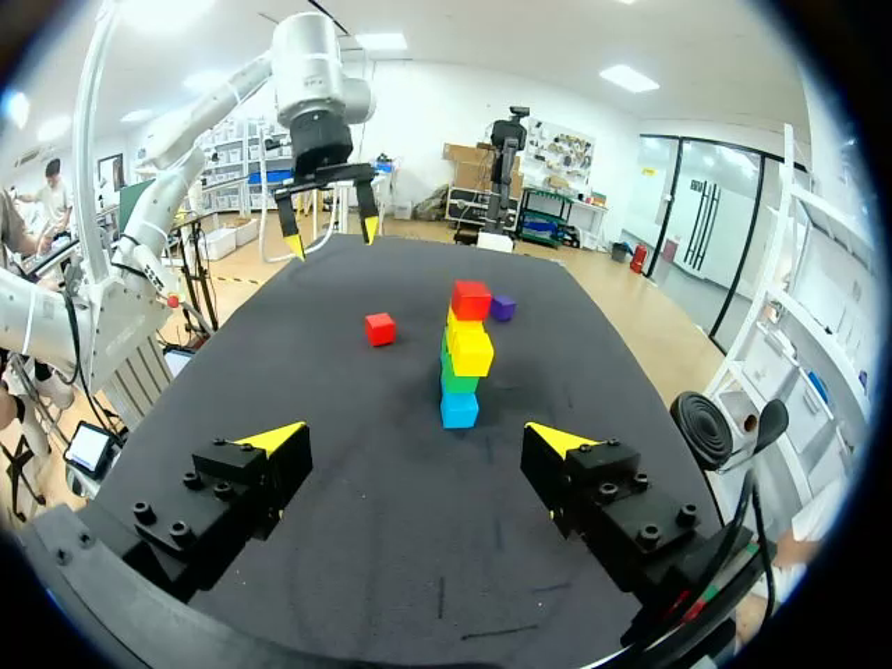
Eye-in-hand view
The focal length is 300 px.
[request] If a banner gradually covered the image from the bottom up, which of the blue cube near column 460, row 410 or the red cube near column 471, row 296 would be hidden first?
[reply] The blue cube.
[request] At a constant speed, which of the yellow cube near column 471, row 351 or the small purple cube near column 503, row 307 would the camera reach sooner if heading straight for it?
[reply] The yellow cube.
[request] Is `depth(the yellow cube near column 471, row 351) - depth(the small purple cube near column 503, row 307)` positive or negative?
[reply] Negative.
[request] Viewed upside down, would the small purple cube near column 503, row 307 look lower in the photo than the blue cube near column 460, row 410?
[reply] Yes.
